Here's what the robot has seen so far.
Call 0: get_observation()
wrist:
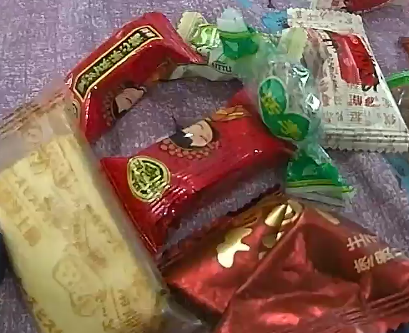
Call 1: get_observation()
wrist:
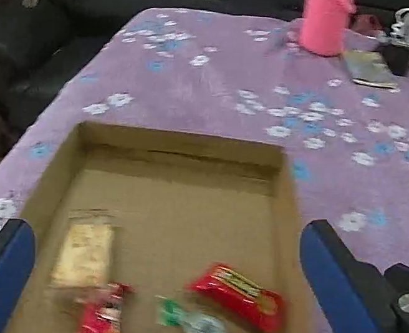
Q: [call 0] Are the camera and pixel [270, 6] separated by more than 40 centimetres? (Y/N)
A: N.
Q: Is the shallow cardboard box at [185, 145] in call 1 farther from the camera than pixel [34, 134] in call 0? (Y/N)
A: Y.
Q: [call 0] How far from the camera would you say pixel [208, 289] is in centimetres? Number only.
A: 9.4
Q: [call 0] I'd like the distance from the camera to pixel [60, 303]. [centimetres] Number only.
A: 9.5
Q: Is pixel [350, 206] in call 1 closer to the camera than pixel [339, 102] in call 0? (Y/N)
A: N.
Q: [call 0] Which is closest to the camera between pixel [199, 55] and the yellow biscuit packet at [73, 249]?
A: yellow biscuit packet at [73, 249]
